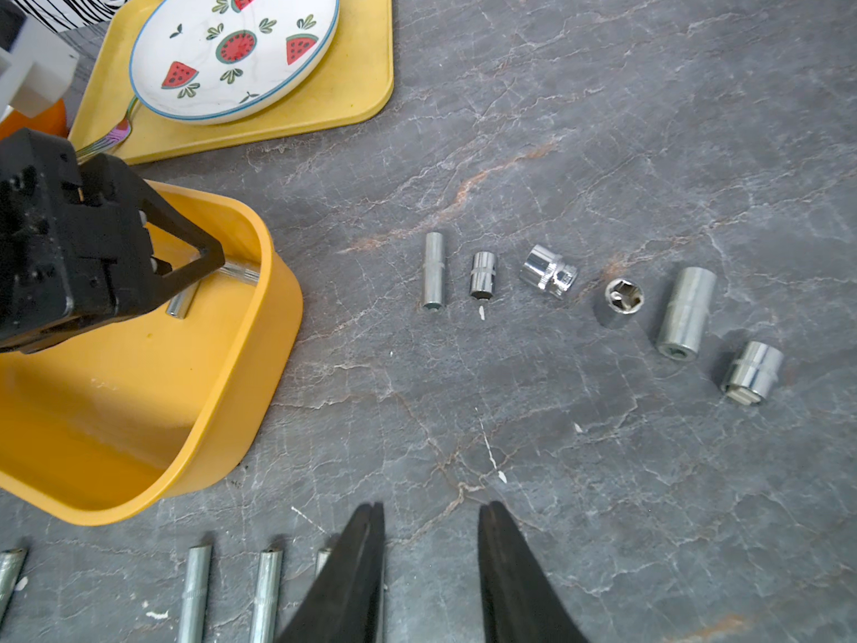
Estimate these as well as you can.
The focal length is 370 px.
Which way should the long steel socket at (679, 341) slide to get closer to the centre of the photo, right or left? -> Left
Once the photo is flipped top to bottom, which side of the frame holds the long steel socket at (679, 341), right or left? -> Right
